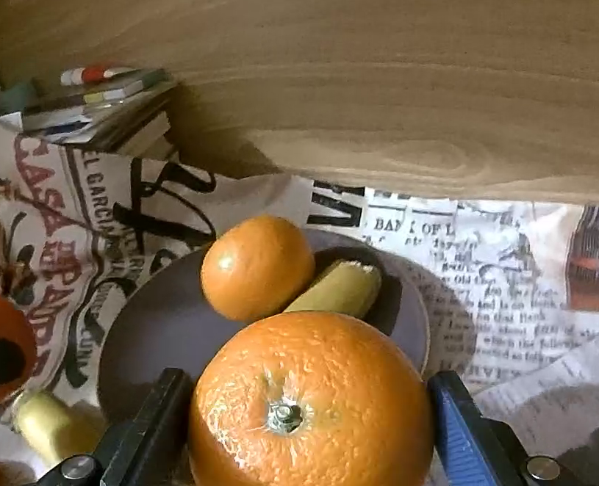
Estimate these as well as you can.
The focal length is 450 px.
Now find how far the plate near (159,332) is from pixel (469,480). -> Approximately 23.9cm.
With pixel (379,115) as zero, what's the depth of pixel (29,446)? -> Approximately -8.7cm.
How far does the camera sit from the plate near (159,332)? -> Approximately 28.2cm.
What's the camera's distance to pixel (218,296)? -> Approximately 25.2cm.
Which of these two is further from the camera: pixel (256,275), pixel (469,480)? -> Pixel (256,275).
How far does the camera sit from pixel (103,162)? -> Approximately 30.5cm.
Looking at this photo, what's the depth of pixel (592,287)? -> Approximately 26.3cm.
